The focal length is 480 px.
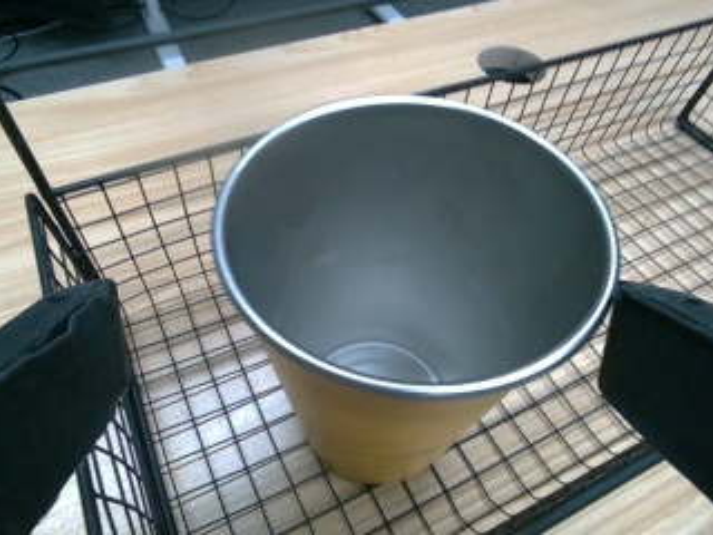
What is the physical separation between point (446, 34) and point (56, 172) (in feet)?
0.970

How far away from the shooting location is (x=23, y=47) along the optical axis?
4.641 feet

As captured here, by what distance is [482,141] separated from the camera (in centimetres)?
13.3

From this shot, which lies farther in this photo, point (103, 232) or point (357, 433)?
point (103, 232)

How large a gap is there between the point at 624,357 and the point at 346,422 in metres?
0.054

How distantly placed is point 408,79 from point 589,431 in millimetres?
245

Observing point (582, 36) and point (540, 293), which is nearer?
point (540, 293)

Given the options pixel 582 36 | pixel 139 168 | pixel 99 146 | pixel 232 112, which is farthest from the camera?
pixel 582 36

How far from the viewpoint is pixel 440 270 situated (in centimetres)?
16.4

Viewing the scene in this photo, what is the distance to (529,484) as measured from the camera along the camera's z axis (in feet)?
0.615

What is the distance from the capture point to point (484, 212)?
0.471 feet

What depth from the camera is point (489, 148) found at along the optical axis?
13.3cm

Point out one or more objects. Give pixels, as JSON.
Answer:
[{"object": "black wire basket", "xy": [108, 224]}, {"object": "dark round disc", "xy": [509, 61]}]

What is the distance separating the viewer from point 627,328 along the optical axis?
84 mm

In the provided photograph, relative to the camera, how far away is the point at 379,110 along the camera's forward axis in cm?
13.0

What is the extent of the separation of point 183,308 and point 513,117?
243 mm

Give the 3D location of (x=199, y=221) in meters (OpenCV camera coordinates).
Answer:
(-0.083, -0.024, 0.247)

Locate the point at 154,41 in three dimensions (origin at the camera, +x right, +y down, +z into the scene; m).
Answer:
(-0.058, -0.065, 0.133)
